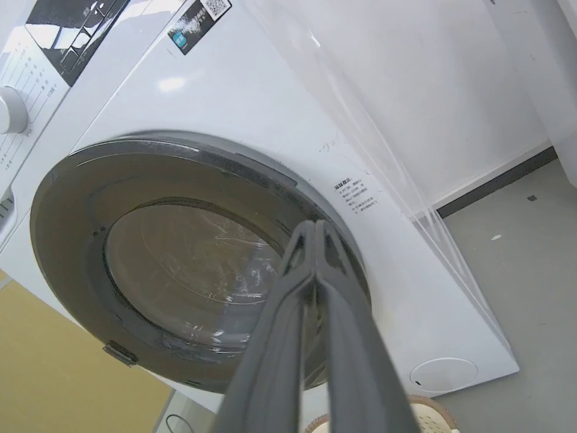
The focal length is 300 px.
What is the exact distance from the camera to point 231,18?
266 mm

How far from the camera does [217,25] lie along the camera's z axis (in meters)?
0.27

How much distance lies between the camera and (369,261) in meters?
0.39

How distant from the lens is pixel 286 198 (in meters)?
0.31

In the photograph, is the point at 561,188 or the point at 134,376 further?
the point at 134,376

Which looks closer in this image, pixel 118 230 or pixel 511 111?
pixel 118 230

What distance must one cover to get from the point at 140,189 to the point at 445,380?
569 millimetres

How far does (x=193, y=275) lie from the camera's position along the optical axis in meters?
0.53

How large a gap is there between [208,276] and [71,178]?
0.25 meters

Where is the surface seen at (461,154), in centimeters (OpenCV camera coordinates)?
(47.8, -17.3, 78.7)

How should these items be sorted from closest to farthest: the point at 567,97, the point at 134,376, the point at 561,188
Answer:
the point at 567,97 → the point at 561,188 → the point at 134,376

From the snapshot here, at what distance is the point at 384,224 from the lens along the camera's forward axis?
0.35 m

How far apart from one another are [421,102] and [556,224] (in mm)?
427

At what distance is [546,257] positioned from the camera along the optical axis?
0.59 m

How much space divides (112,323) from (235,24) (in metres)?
0.51

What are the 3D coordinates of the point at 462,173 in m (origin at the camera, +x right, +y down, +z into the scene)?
(0.498, -0.124, 0.815)

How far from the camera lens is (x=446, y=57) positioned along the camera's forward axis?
0.67 m

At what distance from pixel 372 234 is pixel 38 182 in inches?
17.98

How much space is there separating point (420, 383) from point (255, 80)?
1.827 feet

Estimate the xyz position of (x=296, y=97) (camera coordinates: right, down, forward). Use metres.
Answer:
(0.008, -0.117, 0.290)

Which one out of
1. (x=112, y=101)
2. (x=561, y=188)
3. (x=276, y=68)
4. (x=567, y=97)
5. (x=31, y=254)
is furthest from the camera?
(x=561, y=188)

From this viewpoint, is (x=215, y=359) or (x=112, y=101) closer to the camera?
(x=112, y=101)

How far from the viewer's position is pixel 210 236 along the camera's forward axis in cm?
47.0
